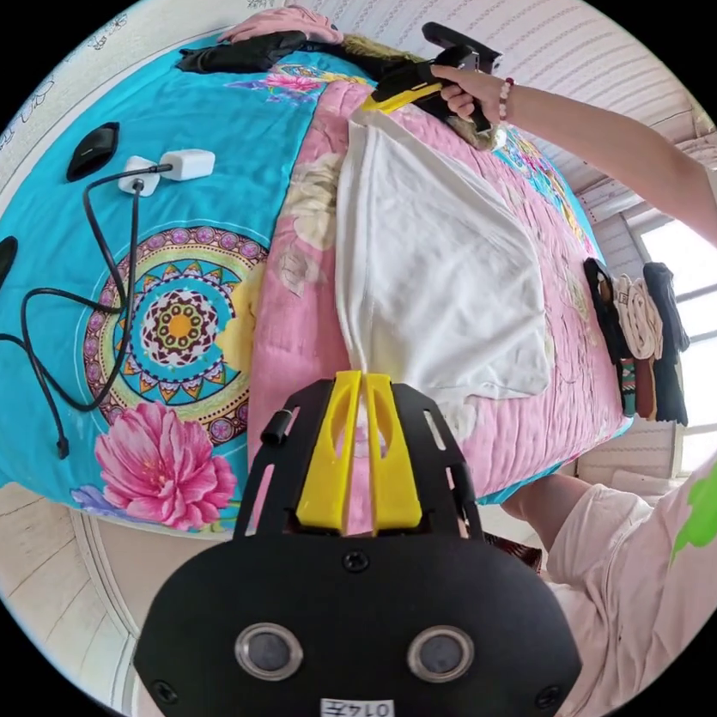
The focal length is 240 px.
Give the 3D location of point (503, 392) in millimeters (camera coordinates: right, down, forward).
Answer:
(215, 49, 318)

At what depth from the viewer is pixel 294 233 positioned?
228mm

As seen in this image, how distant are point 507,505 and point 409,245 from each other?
0.947m

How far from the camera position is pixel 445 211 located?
0.316 meters

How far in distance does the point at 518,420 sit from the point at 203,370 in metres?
0.432

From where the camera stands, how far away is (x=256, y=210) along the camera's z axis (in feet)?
0.758

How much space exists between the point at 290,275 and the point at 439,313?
6.41 inches

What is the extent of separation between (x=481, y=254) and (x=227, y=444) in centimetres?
40.7

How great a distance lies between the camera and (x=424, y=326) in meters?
0.249

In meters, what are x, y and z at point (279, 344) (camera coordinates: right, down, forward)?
(-0.068, -0.012, 0.204)

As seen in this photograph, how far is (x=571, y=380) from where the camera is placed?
46.0 centimetres

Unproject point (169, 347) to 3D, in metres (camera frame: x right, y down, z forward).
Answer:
(-0.168, -0.012, 0.178)

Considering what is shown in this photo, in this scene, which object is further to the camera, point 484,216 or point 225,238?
point 484,216

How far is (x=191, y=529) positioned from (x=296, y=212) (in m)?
0.369

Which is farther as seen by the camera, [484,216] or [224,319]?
[484,216]

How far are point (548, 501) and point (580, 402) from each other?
316 millimetres

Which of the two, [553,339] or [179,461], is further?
[553,339]

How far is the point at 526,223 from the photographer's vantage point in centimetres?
53.5

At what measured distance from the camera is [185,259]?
19.4 centimetres

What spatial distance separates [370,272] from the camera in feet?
0.789

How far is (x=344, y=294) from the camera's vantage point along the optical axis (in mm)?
224

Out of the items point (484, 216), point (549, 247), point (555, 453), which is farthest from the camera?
point (549, 247)

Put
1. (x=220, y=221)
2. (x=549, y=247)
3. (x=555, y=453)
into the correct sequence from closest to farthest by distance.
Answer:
(x=220, y=221) → (x=555, y=453) → (x=549, y=247)
